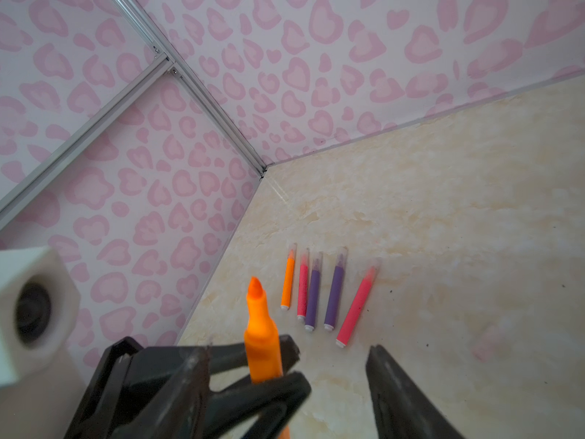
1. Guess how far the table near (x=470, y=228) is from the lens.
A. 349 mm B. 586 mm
A
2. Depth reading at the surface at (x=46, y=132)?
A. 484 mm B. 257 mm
A
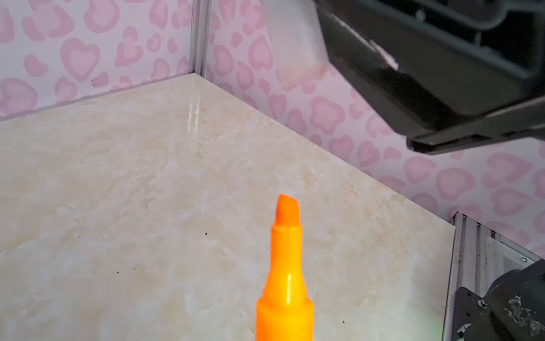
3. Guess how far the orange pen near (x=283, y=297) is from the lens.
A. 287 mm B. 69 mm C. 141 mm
B
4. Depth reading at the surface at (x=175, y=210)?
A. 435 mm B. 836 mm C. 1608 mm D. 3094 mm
A
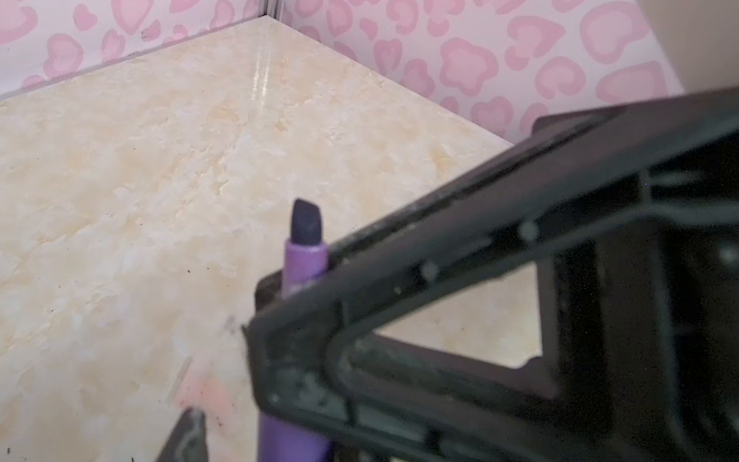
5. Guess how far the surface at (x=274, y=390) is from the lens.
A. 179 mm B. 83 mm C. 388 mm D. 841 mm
B
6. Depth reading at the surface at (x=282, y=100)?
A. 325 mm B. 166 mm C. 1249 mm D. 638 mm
D
